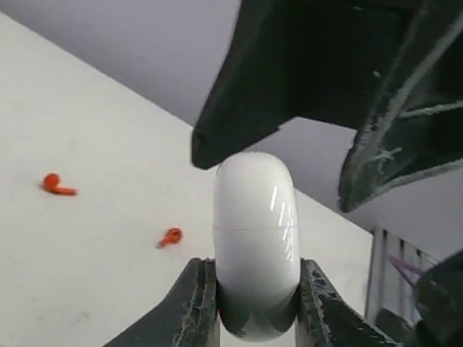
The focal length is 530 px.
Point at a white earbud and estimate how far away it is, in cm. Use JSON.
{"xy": [255, 235], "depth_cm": 11.8}
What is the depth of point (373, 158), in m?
0.154
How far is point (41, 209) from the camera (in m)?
0.472
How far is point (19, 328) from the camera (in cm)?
37.0
